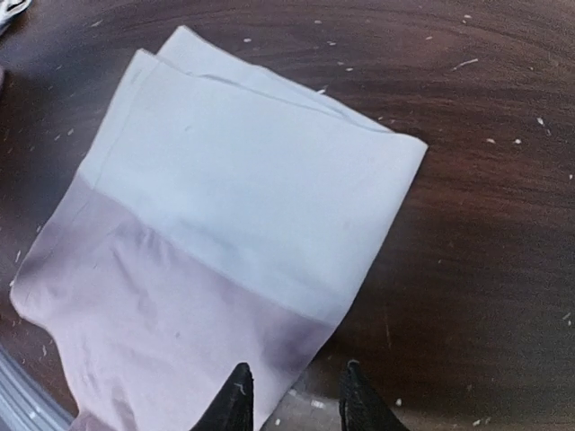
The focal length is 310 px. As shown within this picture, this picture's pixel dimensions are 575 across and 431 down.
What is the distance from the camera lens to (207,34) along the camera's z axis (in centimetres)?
13.8

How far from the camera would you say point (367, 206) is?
113mm

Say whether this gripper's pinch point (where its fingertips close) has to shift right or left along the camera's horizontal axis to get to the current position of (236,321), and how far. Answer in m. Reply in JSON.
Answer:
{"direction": "left", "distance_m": 0.025}

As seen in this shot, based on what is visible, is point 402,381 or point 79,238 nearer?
point 402,381

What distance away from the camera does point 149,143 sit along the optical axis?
14.4cm

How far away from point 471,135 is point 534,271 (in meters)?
0.060

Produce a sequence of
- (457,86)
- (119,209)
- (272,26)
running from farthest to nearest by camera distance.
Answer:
(119,209)
(272,26)
(457,86)

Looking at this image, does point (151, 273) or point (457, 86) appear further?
point (151, 273)

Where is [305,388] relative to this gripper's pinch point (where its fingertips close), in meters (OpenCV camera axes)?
(0.005, 0.021, 0.025)

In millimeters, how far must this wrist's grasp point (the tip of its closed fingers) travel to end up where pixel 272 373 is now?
34

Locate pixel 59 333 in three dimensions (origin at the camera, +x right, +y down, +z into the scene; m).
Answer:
(-0.166, 0.086, 0.163)

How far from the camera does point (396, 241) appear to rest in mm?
110

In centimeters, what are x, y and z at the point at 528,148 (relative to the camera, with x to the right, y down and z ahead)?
(9.5, -2.6, 9.5)

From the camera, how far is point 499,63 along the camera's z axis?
0.098 metres

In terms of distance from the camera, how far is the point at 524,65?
0.095 meters

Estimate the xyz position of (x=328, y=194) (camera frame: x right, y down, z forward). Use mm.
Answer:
(14, -7, 117)

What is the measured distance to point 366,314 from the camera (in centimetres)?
11.2

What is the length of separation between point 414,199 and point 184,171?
10.1cm

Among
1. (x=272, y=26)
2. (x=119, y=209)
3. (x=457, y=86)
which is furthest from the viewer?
(x=119, y=209)

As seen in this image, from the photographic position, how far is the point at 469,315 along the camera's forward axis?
0.100 meters

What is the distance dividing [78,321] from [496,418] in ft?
0.779

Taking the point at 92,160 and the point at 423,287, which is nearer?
the point at 423,287

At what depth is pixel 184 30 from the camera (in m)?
0.142

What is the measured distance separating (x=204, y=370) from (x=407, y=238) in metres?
0.109

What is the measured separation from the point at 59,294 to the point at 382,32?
0.243 meters

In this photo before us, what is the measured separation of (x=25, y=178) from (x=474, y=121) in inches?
12.03

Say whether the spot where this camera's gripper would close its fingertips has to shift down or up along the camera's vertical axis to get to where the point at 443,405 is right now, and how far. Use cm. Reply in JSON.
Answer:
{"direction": "down", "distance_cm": 2.6}
